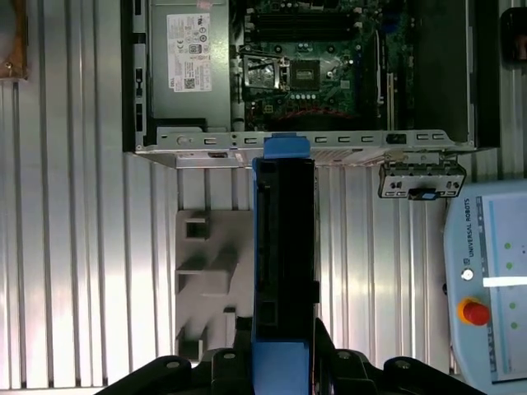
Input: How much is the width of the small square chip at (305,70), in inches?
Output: 1.6
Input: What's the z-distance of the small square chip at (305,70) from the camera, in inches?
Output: 18.1
